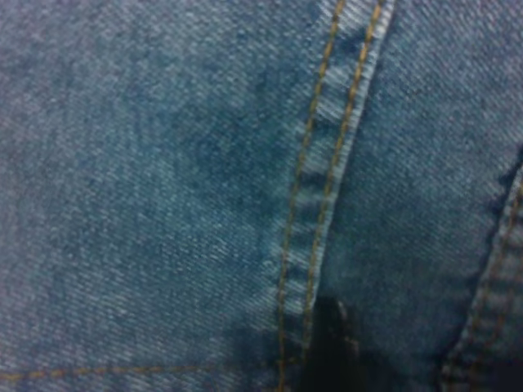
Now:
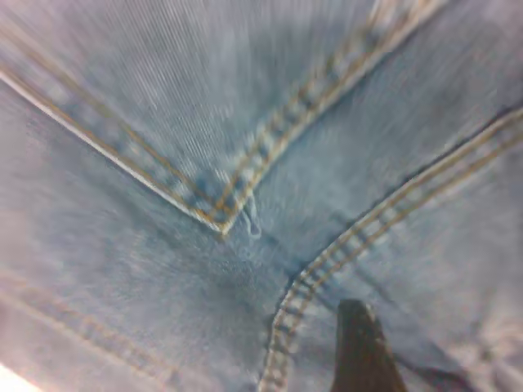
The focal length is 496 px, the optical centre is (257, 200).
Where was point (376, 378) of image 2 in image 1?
on the gripper
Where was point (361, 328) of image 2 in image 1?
on the gripper
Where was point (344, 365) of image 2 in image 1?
on the gripper
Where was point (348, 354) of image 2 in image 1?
on the gripper
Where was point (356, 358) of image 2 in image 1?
on the gripper
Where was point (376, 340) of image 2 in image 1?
on the gripper
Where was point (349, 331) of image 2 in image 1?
on the gripper
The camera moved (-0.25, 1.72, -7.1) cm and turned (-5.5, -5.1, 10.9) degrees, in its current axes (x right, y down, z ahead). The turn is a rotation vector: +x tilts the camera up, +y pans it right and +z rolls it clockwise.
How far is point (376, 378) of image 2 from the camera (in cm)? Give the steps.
Match in image 1: it moves with the camera, so can't triangulate
Depth by eye ≈ 8.8 cm
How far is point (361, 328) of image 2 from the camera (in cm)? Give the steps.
Match in image 1: it moves with the camera, so can't triangulate
Depth by eye ≈ 10.6 cm
